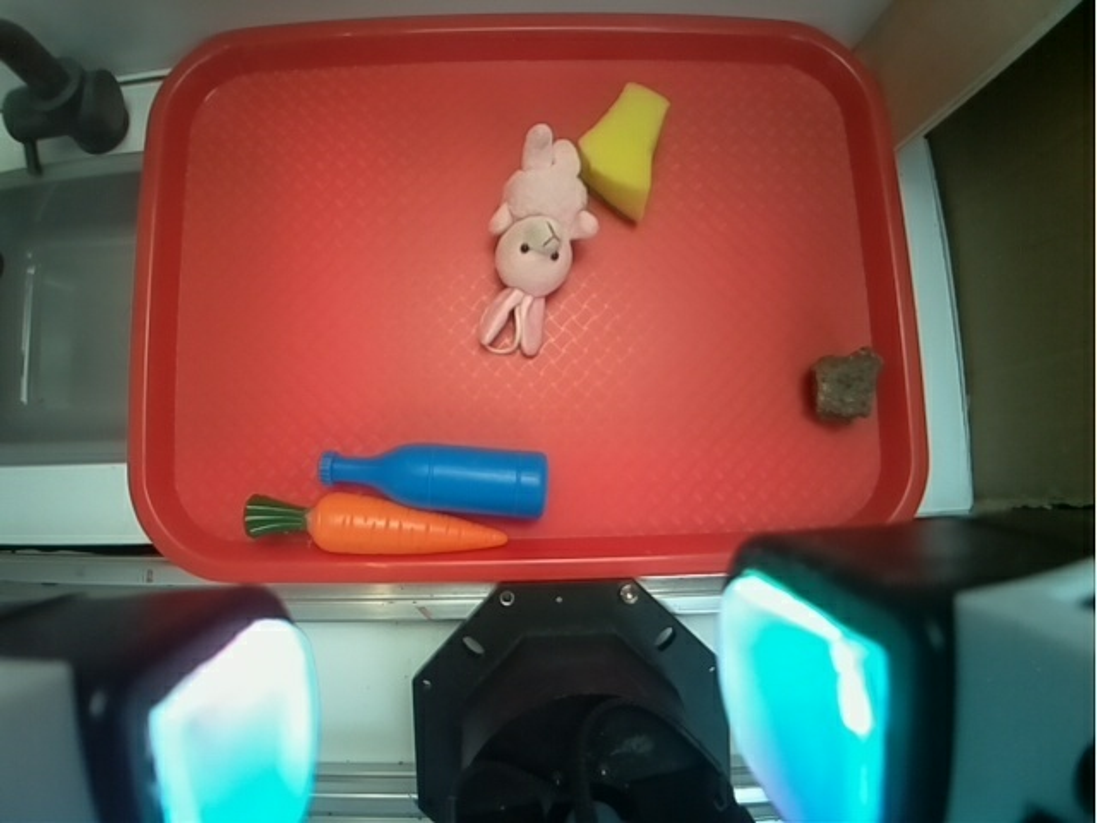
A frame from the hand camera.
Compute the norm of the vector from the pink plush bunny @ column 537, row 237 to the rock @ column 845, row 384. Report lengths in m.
0.169 m
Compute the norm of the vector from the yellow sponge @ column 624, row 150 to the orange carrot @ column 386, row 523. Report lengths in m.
0.219 m
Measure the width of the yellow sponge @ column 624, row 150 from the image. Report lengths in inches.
1.5 in
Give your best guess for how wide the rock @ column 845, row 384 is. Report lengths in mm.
32 mm
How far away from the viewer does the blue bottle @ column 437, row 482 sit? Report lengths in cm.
26.8 cm
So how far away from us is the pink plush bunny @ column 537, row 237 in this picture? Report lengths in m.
0.274 m
